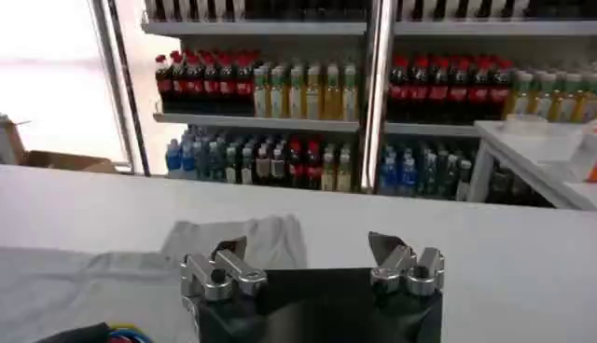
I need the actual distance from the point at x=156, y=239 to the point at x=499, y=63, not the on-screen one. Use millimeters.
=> ~1275 millimeters
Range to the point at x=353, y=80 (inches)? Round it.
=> ~46 inches
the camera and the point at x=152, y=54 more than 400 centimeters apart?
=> no
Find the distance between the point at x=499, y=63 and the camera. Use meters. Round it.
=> ~1.13 meters
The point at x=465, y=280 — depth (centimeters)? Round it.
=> ~34 centimeters
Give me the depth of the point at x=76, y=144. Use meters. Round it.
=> ~2.22 meters
